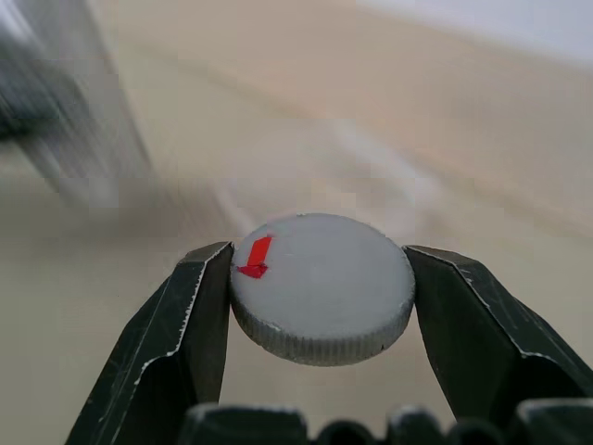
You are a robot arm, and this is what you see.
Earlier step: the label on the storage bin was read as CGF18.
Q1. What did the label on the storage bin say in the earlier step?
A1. CGF18

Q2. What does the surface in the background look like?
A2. It is a blurry, plain beige or light tan surface.

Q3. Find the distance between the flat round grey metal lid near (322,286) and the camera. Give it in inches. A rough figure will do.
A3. Approximately 4 inches.

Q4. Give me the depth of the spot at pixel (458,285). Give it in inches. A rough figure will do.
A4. The camera is 3 inches from the spot at pixel (458,285).

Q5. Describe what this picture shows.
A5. A dark two-fingered gripper holds a round grey lid with a small red mark on top, against a blurred beige background.

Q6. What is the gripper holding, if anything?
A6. It is holding a round grey lid with ridged sides between its two fingers.

